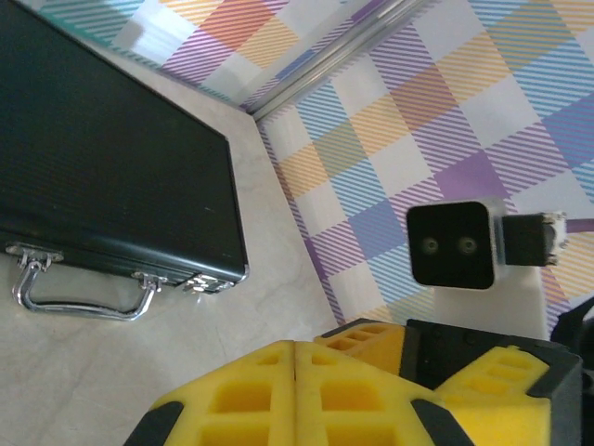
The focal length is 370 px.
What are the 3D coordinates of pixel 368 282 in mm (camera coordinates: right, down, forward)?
(147, 111, 692)

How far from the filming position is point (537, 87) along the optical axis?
1.850 ft

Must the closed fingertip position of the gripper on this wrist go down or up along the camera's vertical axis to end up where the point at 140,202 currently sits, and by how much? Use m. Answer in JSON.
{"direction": "up", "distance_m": 0.054}

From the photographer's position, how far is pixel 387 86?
26.62 inches

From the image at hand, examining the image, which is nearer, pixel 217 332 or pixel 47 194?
pixel 47 194

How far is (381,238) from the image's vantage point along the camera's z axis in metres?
0.68

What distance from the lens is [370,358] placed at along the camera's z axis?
14.6 cm

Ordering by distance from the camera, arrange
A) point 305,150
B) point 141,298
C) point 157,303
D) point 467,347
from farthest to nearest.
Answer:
1. point 305,150
2. point 157,303
3. point 141,298
4. point 467,347

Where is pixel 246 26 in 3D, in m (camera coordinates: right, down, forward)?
(-0.071, -0.312, 0.571)

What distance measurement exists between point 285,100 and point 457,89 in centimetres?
32.9

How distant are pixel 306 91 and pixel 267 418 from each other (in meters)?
0.76

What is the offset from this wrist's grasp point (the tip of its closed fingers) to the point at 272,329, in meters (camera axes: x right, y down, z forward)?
(-0.027, 0.107, 0.399)

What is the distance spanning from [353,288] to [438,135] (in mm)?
320

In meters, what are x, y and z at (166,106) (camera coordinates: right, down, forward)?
(-0.138, -0.130, 0.401)

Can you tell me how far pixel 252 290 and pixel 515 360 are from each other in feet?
1.30

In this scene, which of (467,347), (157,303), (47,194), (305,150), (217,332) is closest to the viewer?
(467,347)

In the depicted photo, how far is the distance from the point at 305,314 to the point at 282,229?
6.03 inches

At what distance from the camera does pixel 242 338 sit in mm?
437

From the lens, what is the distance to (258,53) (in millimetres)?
640

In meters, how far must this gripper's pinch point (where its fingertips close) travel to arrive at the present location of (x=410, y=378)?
0.10

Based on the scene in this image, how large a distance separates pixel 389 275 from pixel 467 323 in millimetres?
510

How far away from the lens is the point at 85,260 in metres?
0.29

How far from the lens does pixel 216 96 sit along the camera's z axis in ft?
2.31

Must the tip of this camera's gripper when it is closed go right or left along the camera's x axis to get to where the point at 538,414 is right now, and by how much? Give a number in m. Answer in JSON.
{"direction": "right", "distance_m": 0.063}

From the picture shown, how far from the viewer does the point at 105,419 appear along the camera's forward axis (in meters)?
0.28

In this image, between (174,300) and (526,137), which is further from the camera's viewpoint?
(526,137)
